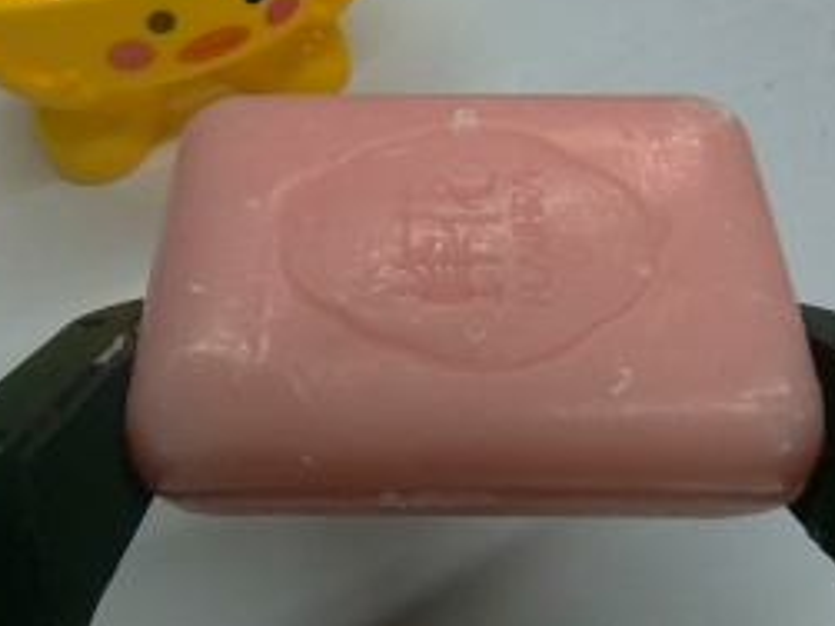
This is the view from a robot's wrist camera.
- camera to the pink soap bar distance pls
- 77 mm from the camera.
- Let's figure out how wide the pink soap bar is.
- It's about 49 mm across.
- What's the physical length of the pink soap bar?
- About 71 mm.
